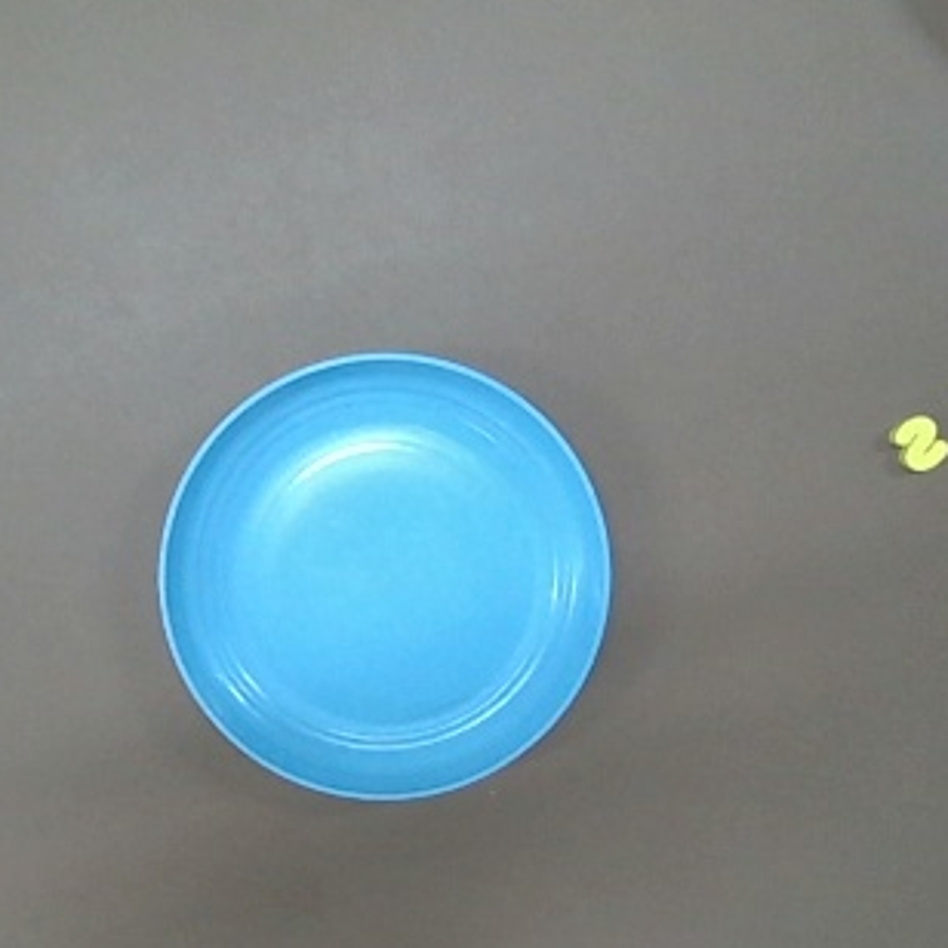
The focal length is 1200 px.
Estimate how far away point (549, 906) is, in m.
0.570
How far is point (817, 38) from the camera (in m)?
0.519
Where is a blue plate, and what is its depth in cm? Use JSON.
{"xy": [389, 577], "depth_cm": 54.0}
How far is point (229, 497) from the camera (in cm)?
52.7
